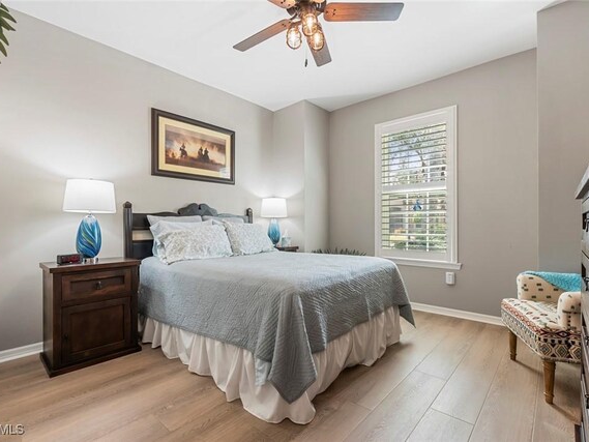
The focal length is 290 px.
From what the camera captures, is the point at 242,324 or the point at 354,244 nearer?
the point at 242,324

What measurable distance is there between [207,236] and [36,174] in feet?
4.83

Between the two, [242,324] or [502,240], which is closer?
[242,324]

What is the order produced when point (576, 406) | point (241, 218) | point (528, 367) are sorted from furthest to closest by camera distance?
point (241, 218) > point (528, 367) > point (576, 406)

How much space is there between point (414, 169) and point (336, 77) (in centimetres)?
147

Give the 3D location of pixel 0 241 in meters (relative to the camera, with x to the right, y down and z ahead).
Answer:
(-2.27, 0.16, 2.17)

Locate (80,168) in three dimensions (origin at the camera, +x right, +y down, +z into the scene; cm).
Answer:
(-195, -48, 258)

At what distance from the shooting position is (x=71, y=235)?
253cm

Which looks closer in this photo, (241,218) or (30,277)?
(30,277)

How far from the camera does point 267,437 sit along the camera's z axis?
1437 millimetres

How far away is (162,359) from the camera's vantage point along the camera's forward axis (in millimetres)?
2242

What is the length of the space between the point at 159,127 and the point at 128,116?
12.4 inches

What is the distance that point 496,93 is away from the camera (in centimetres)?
314

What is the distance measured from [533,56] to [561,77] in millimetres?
726

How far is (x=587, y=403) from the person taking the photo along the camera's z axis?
3.48ft

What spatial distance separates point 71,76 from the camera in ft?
8.33

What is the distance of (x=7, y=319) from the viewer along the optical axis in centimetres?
220

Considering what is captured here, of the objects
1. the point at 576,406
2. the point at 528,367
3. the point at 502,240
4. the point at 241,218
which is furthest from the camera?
the point at 241,218

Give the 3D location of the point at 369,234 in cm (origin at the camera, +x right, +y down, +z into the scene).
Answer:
(102, 19, 410)

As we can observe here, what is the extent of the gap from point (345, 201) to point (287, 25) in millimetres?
2714

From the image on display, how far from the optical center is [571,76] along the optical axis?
2382 mm

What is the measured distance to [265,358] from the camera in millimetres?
1564

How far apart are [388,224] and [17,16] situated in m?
4.21
